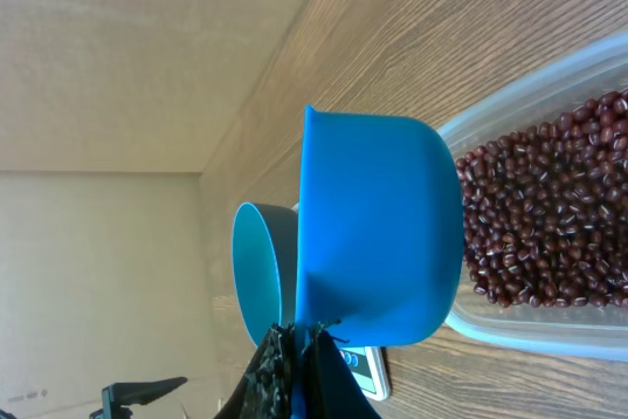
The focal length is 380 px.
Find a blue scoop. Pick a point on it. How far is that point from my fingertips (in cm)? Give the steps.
Where the fingertips would meet: pixel (307, 348), depth ~ 9.5 cm
Blue scoop: pixel (379, 217), depth ~ 9.9 cm
Ahead = object depth - fingertip depth = 9.9 - 9.5 = 0.4 cm
Right of the fingertips ~ 1.9 cm
Down from the fingertips ~ -3.3 cm
Total distance = sqrt(ahead**2 + right**2 + down**2) = sqrt(0.4**2 + 1.9**2 + (-3.3)**2) = 3.8 cm
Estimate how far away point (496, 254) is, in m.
0.212
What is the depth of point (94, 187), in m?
1.009
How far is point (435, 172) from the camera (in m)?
0.106
